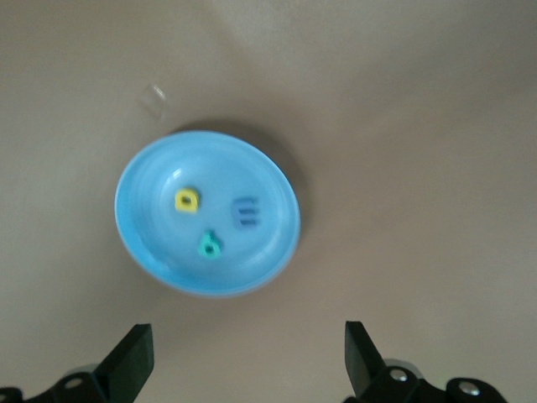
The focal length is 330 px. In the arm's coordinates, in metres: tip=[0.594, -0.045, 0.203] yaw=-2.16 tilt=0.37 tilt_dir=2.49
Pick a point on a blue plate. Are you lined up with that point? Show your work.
Blue plate: pixel (207, 214)
Spot straight below the gripper: (265, 180)
Error right in the image ≈ -0.065 m
Error up in the image ≈ -0.041 m
Image right, in the arm's axes = (cos(yaw), sin(yaw)) = (cos(-2.16), sin(-2.16)) = (-0.556, -0.831)
Image up, in the arm's axes = (-sin(yaw), cos(yaw)) = (0.831, -0.556)
Move = error right · image right + error up · image up = -0.065 · (-0.556, -0.831) + (-0.041) · (0.831, -0.556) = (0.002, 0.077) m
Goal = tip + move = (0.594, -0.045) + (0.002, 0.077) = (0.596, 0.032) m
Length of the move = √(0.002² + 0.077²) = 0.077 m
Lined up (within 0.02 m)? 0.077 ≥ 0.02, so no
